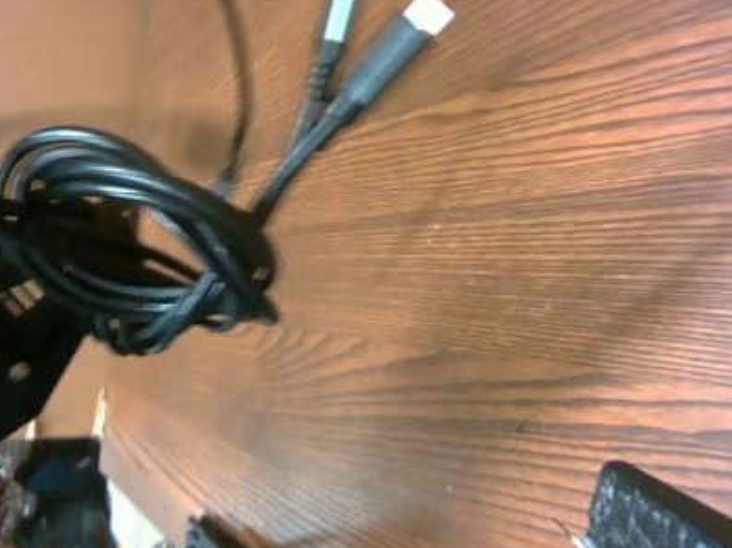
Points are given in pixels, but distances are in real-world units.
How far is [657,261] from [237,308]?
0.678 ft

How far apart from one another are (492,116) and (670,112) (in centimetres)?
10.5

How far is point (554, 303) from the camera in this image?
0.33 m

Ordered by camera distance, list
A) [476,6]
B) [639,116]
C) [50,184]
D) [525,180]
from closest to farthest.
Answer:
1. [50,184]
2. [639,116]
3. [525,180]
4. [476,6]

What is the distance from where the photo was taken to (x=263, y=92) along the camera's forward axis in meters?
0.61

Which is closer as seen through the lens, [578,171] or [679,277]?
[679,277]

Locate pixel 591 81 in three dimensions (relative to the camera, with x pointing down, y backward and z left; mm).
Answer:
(-101, -323, -117)

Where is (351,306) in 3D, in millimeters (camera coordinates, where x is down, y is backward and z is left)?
(25, -457, 12)

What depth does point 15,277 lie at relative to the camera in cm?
18.4

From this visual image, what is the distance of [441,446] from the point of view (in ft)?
1.23

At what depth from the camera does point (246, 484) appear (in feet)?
1.80

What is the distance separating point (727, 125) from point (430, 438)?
232 millimetres

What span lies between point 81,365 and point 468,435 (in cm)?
75.7

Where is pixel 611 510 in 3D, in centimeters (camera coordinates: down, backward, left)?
(3.6, -9.4, -3.7)

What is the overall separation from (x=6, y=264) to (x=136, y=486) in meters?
0.68

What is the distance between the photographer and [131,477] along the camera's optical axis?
0.79 metres

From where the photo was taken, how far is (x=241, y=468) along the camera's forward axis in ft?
1.84

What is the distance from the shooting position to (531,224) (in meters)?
0.34

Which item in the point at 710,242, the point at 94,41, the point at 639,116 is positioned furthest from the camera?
the point at 94,41

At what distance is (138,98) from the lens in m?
0.96

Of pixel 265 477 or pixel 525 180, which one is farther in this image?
pixel 265 477

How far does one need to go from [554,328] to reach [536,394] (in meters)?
0.04

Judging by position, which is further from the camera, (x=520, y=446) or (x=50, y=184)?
(x=520, y=446)
